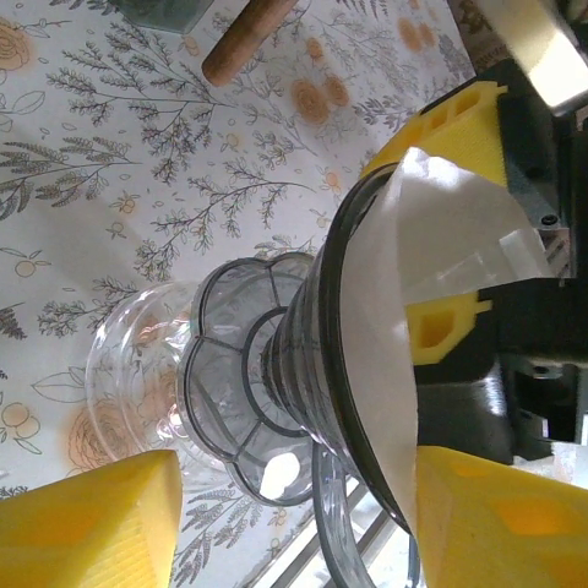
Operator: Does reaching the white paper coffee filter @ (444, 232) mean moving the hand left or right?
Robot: Right for the white paper coffee filter @ (444, 232).
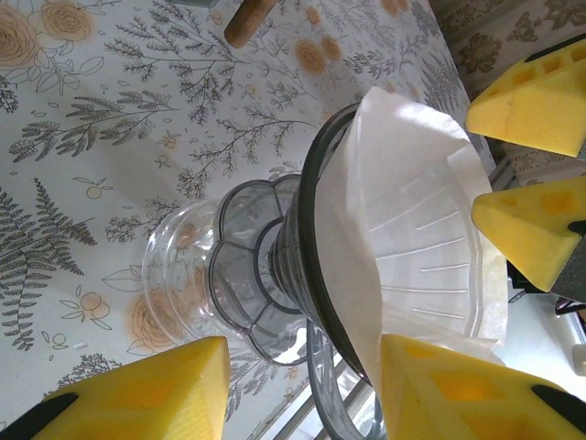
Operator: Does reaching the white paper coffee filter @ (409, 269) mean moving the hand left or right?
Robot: Right for the white paper coffee filter @ (409, 269).
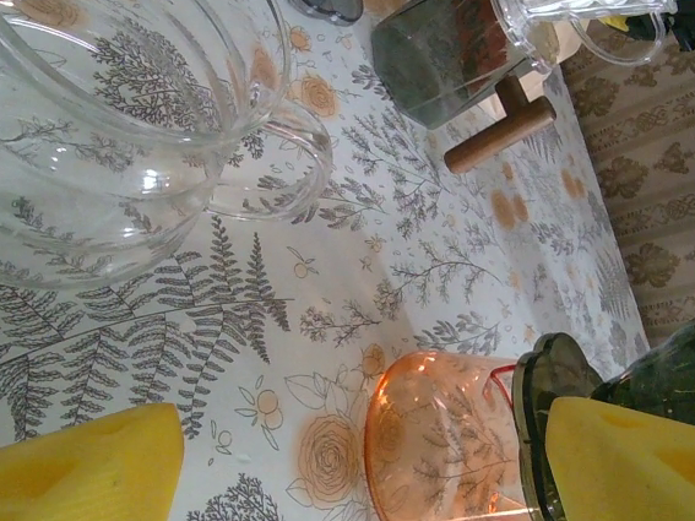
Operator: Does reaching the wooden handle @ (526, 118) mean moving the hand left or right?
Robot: Right for the wooden handle @ (526, 118).
